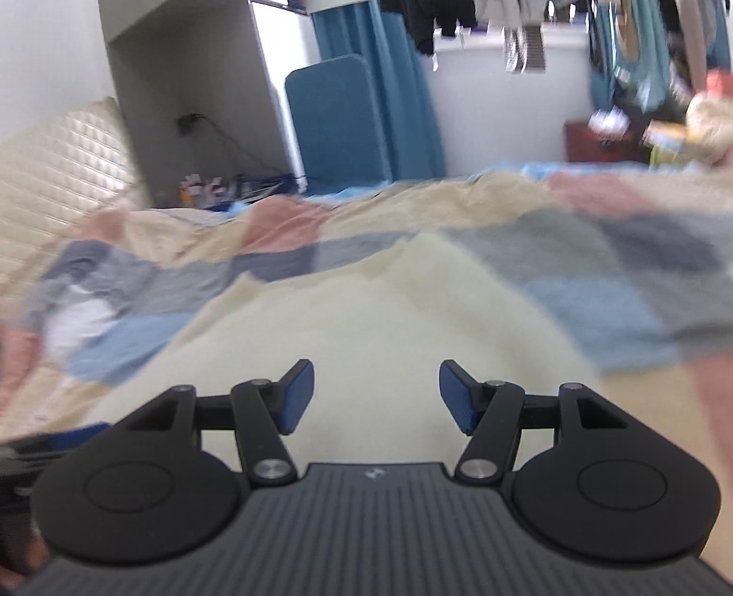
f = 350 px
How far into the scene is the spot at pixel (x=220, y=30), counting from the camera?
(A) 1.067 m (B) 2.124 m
A
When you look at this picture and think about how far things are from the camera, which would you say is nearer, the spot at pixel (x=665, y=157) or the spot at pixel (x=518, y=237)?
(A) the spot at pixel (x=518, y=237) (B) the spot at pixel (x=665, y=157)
A
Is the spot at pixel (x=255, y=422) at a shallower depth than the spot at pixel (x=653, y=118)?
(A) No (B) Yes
B
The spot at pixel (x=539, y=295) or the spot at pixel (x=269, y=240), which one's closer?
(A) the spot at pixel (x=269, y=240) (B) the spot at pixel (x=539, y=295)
B
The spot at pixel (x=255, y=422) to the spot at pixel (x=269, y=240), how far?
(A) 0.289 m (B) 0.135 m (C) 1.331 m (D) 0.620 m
D
